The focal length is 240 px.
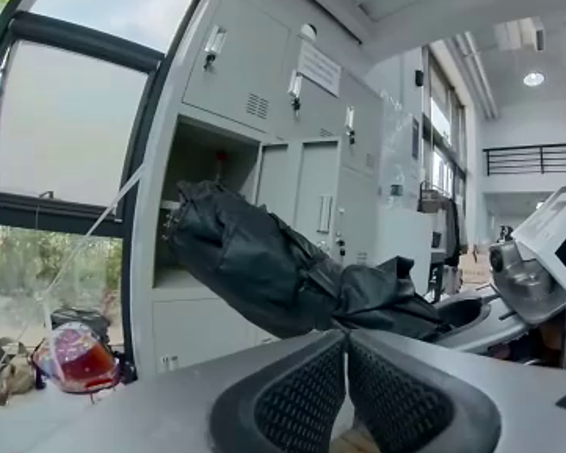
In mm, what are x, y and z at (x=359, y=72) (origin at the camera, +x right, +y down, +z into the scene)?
(576, -1261, 1634)

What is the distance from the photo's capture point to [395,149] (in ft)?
3.772

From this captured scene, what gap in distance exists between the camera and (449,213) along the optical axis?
2258 millimetres

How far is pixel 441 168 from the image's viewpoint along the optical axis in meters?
3.608

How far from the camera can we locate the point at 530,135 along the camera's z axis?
3.611 meters

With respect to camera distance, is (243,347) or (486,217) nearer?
(243,347)

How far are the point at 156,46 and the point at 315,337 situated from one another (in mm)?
1601

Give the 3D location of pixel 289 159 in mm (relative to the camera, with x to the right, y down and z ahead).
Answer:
(14, -183, 633)

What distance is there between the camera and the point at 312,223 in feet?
1.944

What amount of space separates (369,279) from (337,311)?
30mm

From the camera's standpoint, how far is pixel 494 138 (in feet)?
14.462

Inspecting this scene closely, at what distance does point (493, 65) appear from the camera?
338.3cm

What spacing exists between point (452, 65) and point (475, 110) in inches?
70.71

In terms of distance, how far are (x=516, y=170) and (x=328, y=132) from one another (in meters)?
6.618

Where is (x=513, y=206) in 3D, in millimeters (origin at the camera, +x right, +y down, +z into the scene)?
(5718, -468, 4175)

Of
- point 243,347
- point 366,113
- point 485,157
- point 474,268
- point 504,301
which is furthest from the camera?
point 485,157

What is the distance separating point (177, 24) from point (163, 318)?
151.2 cm

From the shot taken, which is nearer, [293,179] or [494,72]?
[293,179]

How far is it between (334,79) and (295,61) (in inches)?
7.98

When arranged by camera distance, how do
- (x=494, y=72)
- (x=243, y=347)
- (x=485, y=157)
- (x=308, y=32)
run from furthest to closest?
(x=485, y=157) → (x=494, y=72) → (x=308, y=32) → (x=243, y=347)

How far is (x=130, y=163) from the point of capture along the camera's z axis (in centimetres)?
105.6

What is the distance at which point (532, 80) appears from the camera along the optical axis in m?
3.009
